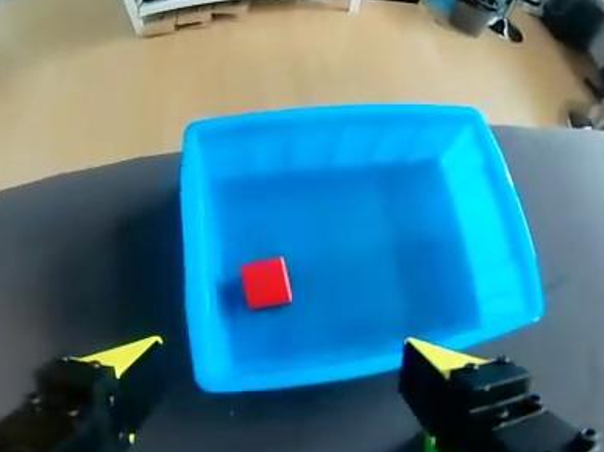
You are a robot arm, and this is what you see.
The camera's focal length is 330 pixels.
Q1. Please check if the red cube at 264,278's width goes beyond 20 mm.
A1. Yes.

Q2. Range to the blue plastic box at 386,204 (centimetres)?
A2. 26.4 cm.

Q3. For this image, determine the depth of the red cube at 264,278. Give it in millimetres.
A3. Roughly 210 mm.

